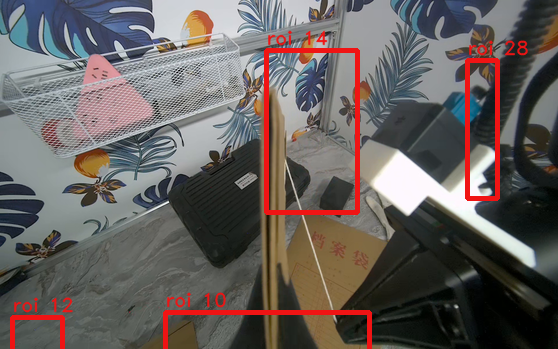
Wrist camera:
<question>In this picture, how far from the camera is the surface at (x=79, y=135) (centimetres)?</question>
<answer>The surface at (x=79, y=135) sits 33.2 cm from the camera.</answer>
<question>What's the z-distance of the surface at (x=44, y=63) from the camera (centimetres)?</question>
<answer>In this image, the depth of the surface at (x=44, y=63) is roughly 33.8 cm.</answer>
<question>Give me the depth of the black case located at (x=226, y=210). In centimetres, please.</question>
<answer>From the viewpoint of this photo, the black case located at (x=226, y=210) is 52.2 cm away.</answer>
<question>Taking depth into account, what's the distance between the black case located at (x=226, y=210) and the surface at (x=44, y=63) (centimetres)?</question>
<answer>The distance of the black case located at (x=226, y=210) from the surface at (x=44, y=63) is about 43.2 cm.</answer>
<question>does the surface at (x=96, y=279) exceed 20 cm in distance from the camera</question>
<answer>yes</answer>
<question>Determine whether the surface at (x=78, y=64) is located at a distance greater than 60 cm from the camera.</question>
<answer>no</answer>
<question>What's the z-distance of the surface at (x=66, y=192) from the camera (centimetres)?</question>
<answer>Judging by eye, the surface at (x=66, y=192) is 49.3 cm from the camera.</answer>
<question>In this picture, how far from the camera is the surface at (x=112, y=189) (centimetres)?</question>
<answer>The surface at (x=112, y=189) is at a depth of 55.3 cm.</answer>
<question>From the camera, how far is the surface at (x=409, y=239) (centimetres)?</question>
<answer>The picture puts the surface at (x=409, y=239) at a depth of 13.8 cm.</answer>
